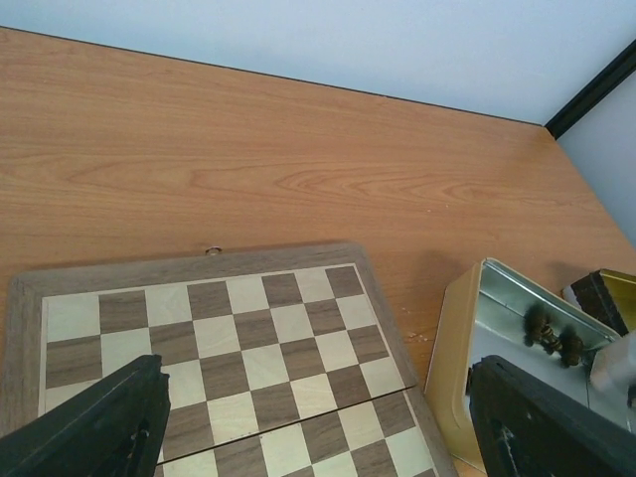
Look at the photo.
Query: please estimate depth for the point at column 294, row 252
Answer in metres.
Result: about 0.358m
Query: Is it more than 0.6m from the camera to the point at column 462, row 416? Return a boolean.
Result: false
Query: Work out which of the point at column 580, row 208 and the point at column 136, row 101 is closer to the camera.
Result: the point at column 136, row 101
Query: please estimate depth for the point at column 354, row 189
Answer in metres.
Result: about 0.470m
